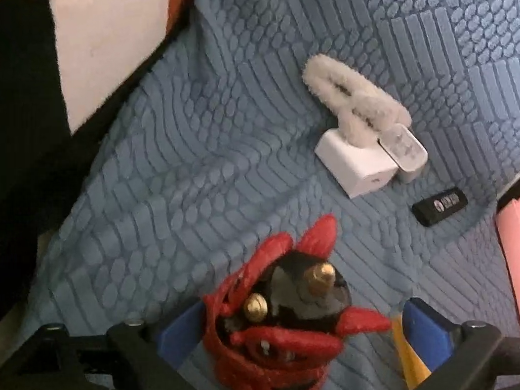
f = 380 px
Give me the direct distance from the blue textured cover at pixel (x=489, y=19) to the white charger block at pixel (x=362, y=171). Report lengths in meters. Round it. -> Approximately 0.17 metres.
Which one is less deep in the scene, the red toy or the blue textured cover at pixel (x=489, y=19)? -> The red toy.
How long is the white charger block at pixel (x=362, y=171) in reality in meters? Round it. -> Approximately 0.06 metres.
